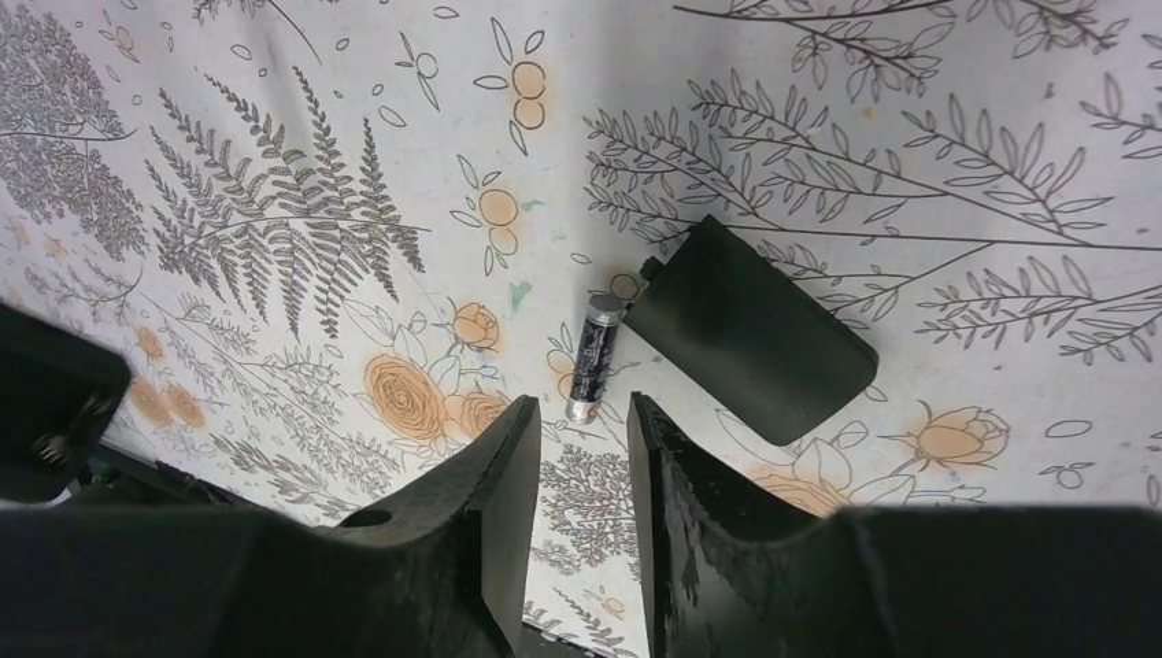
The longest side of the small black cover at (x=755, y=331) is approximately 5.7 cm.
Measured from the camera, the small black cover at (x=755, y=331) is 14.7 cm away.
